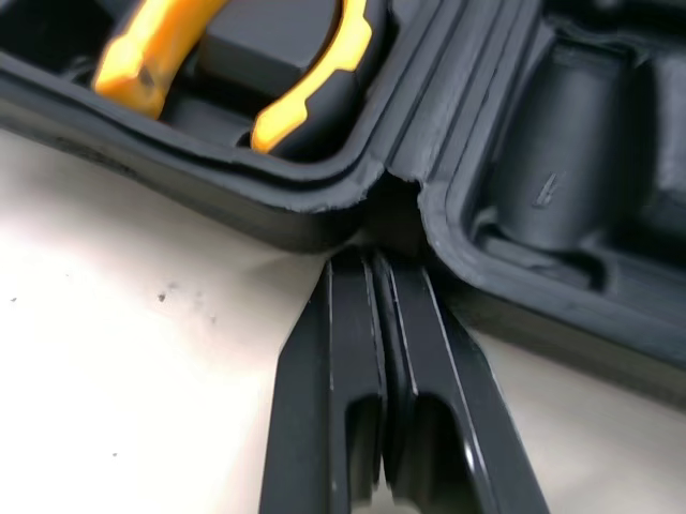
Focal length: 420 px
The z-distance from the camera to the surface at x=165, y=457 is 3.3 in.
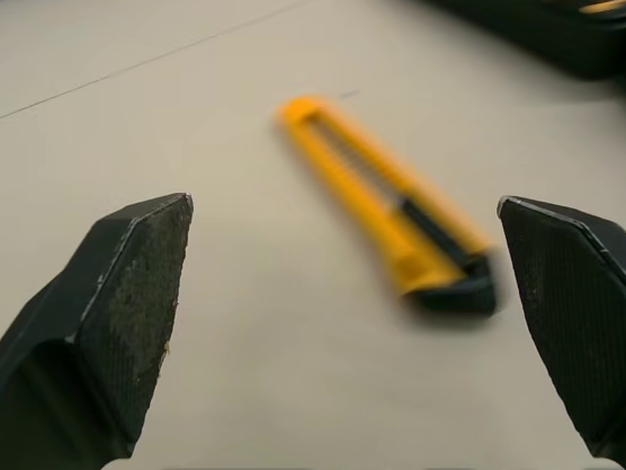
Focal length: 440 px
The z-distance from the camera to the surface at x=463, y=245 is 6.4 in.
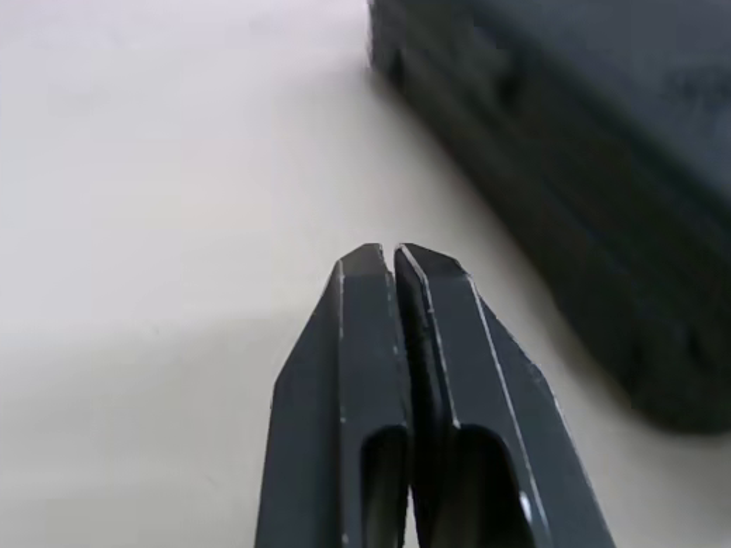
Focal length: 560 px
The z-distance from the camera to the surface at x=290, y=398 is 2.4 in.
